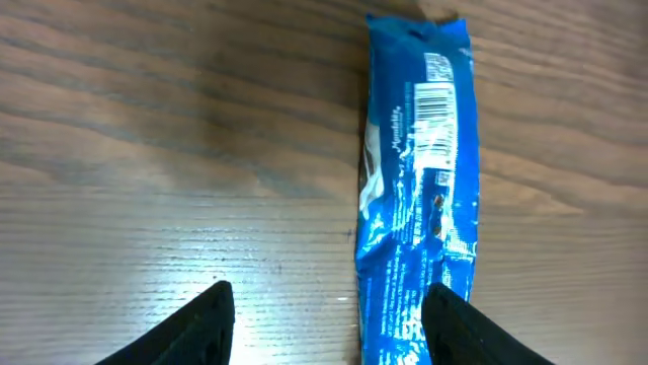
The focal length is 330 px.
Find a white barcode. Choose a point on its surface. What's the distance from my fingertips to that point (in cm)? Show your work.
Where the fingertips would meet: at (323, 299), depth ≈ 9.5 cm
White barcode: at (436, 99), depth ≈ 12.9 cm
Ahead = object depth - fingertip depth = 12.9 - 9.5 = 3.4 cm
Right of the fingertips ≈ 4.4 cm
Down from the fingertips ≈ -6.6 cm
Straight-line distance = √(ahead² + right² + down²) = √(3.4² + 4.4² + (-6.6)²) = 8.6 cm
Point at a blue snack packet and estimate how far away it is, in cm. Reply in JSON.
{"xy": [415, 194], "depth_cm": 13.8}
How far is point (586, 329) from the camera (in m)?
0.233
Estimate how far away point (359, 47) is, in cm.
15.4
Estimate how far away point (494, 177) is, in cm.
18.9
